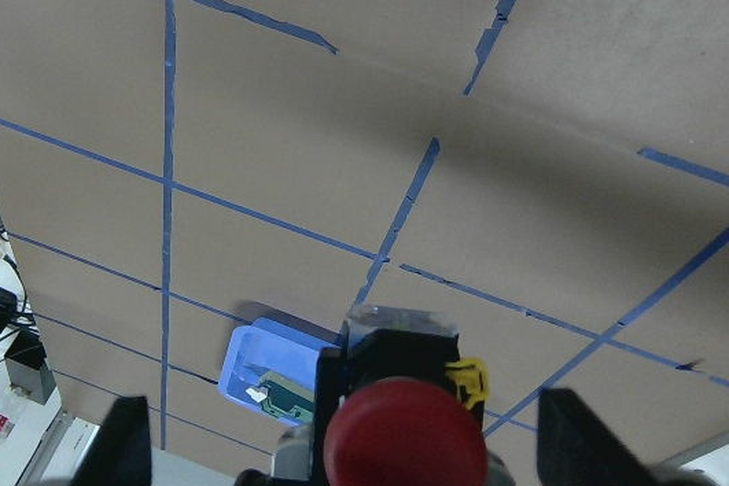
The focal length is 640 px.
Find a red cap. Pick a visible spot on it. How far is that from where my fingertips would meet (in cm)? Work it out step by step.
Where the fingertips would meet: pixel (339, 405), depth ≈ 16.0 cm
Red cap: pixel (404, 444), depth ≈ 15.2 cm
Ahead = object depth - fingertip depth = 15.2 - 16.0 = -0.8 cm
Right of the fingertips ≈ 1.5 cm
Down from the fingertips ≈ 0.6 cm
Straight-line distance = sqrt(ahead^2 + right^2 + down^2) = sqrt((-0.8)^2 + 1.5^2 + 0.6^2) = 1.8 cm
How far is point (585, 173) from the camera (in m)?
0.503
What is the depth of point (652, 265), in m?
0.552
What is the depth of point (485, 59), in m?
0.457
